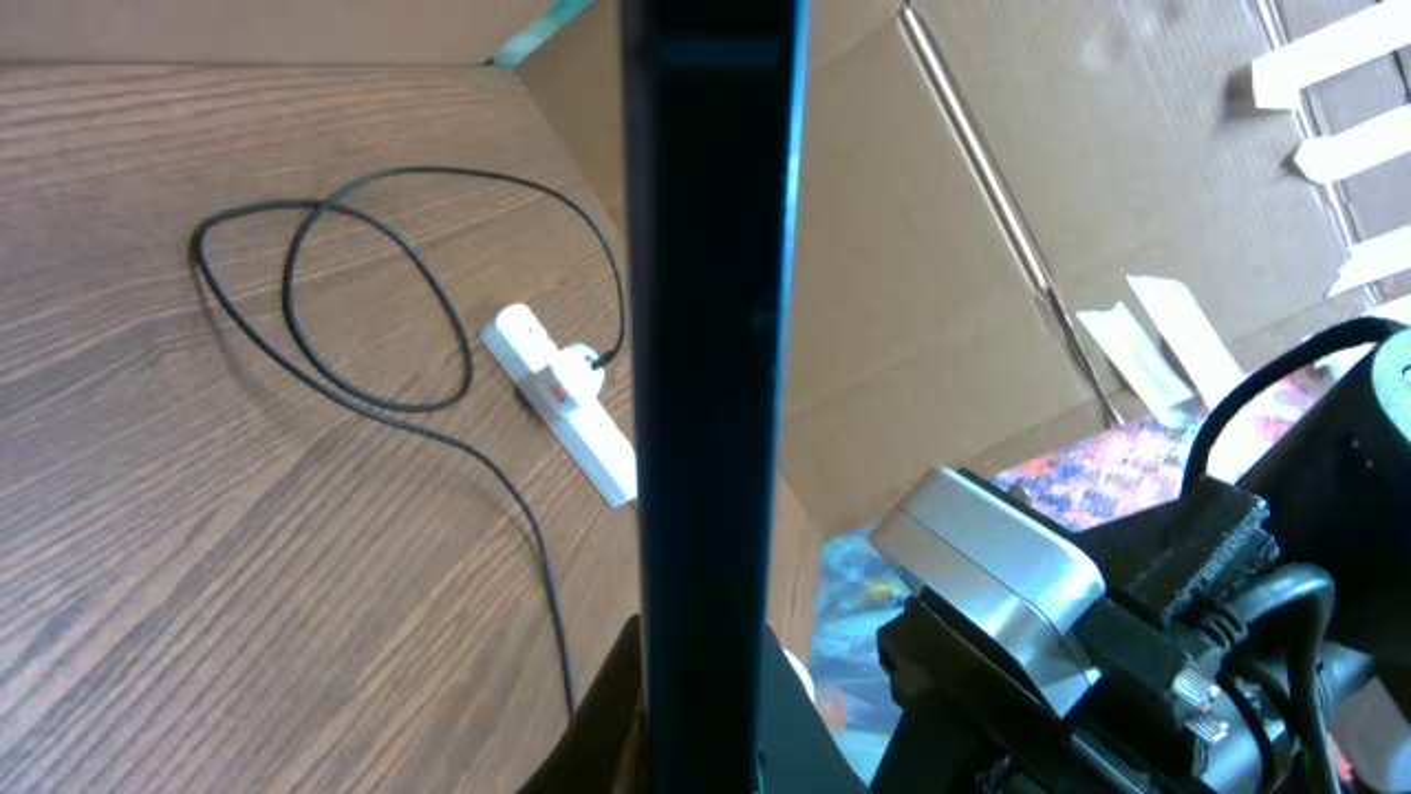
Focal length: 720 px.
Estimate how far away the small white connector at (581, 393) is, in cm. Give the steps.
Actual size ≈ 6.5 cm
Edge pixels: (546, 422), (603, 377)
Apparent size = sqrt((603 - 546)^2 + (422 - 377)^2) = 73 px
Distance = focal length * actual size / apparent size = 720 * 6.5 / 73 = 64.1 cm
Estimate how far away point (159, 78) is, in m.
0.461
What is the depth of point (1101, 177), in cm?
85.9
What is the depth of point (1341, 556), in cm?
16.4
